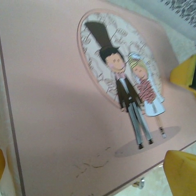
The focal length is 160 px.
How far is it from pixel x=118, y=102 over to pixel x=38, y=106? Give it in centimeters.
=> about 6.7 cm
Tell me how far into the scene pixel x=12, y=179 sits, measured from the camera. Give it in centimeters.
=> about 7.5 cm
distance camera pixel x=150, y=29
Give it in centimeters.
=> about 22.8 cm
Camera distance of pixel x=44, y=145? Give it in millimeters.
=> about 85 mm
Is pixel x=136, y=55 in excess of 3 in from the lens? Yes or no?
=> yes
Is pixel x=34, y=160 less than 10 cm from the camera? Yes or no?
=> yes
